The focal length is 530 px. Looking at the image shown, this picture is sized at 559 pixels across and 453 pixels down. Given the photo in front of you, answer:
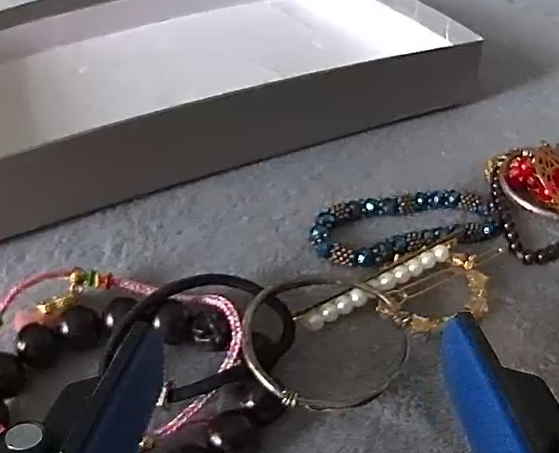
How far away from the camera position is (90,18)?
1.049ft

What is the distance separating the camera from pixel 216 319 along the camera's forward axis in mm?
156

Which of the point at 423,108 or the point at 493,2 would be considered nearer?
the point at 423,108

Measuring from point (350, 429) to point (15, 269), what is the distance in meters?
0.128

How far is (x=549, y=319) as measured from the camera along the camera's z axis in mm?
160

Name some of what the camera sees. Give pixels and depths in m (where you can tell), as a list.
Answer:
- black bead bracelet [46, 342]
- empty grey box [168, 134]: 0.192 m
- pearl clip [390, 282]: 0.168 m
- blue bead bracelet [390, 222]
- metal ring [330, 384]

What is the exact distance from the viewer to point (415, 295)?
0.552 ft

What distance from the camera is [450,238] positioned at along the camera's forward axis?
0.184 metres

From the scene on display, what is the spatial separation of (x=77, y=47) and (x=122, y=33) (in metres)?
0.034

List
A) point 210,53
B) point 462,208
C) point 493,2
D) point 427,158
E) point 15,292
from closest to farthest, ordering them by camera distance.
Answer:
point 15,292 → point 462,208 → point 427,158 → point 210,53 → point 493,2

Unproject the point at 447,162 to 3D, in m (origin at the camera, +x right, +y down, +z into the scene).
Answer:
(0.075, -0.028, 0.229)

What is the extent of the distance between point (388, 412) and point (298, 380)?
27 millimetres

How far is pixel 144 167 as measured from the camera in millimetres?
197

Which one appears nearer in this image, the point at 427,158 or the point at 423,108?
the point at 427,158

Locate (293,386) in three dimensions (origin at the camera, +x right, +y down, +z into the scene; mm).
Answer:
(4, 45, 146)

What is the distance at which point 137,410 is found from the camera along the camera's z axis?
0.316ft

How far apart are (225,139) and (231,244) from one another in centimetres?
4.4

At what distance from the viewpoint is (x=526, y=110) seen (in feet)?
0.876
